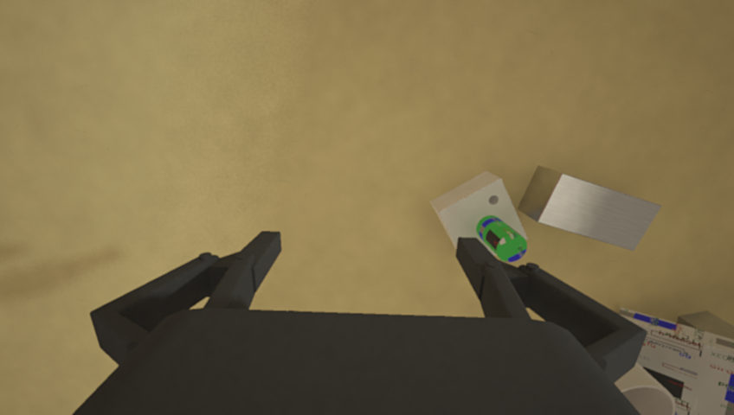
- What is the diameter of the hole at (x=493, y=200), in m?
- around 0.010 m
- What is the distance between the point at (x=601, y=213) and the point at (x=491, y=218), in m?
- around 0.114 m
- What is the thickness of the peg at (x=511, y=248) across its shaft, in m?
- around 0.028 m
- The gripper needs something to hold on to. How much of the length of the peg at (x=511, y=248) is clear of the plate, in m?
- around 0.049 m
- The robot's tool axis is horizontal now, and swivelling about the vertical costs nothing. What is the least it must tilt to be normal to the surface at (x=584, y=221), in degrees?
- around 90°
